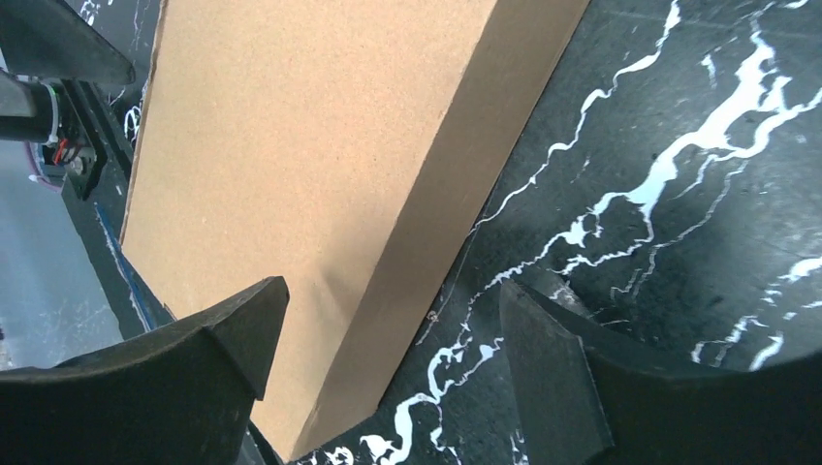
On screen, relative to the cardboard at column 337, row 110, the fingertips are lower.
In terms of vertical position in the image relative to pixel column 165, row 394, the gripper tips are further up.
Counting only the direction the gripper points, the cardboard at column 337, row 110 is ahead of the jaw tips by 5.5 cm.
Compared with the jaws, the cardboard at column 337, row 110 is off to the left.
